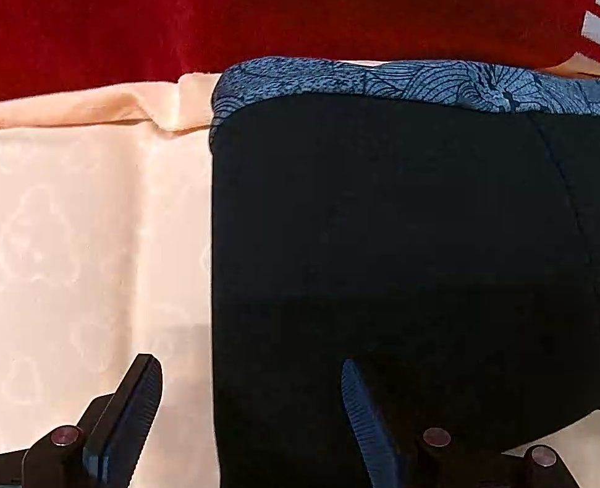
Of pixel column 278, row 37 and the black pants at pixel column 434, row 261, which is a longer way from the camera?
Pixel column 278, row 37.
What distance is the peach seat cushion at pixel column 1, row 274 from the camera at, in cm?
About 21.0 cm.
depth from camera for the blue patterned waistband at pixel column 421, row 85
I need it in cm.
About 17.1 cm.
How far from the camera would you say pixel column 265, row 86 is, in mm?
About 166 mm.
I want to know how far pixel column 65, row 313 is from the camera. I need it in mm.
About 212 mm.
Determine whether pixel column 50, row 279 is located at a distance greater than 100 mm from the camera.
Yes.
